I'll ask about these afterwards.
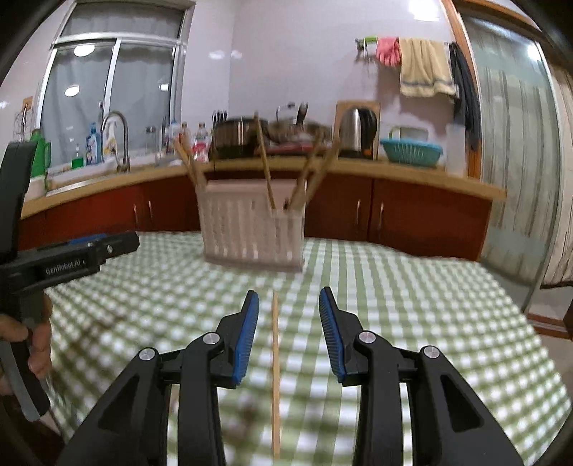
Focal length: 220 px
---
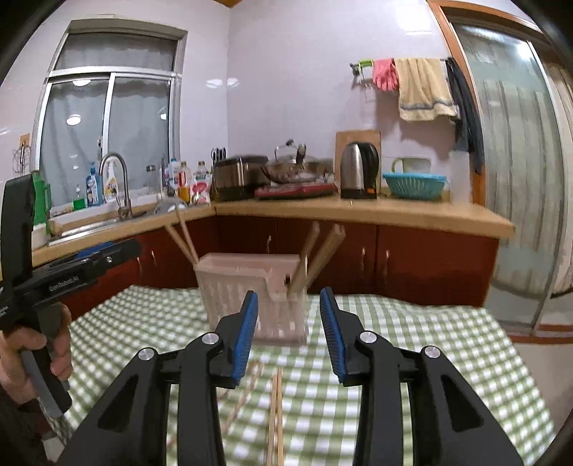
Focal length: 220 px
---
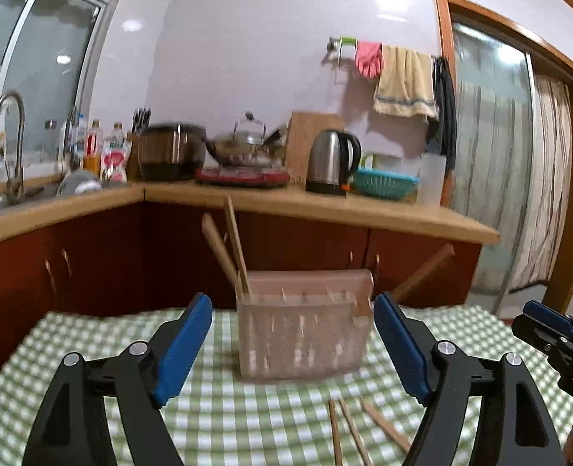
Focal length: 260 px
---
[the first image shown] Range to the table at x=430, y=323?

Roughly 23.5 cm

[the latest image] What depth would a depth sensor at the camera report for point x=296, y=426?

Roughly 24.3 cm

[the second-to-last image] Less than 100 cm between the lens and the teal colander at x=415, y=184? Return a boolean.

True

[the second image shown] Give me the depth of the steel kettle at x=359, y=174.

Roughly 77.1 cm

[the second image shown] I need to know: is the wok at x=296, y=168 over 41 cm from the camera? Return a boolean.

True

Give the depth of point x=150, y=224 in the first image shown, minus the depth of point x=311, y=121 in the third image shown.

-37.0 cm

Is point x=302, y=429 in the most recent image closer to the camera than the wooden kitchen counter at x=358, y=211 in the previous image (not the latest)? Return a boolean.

True

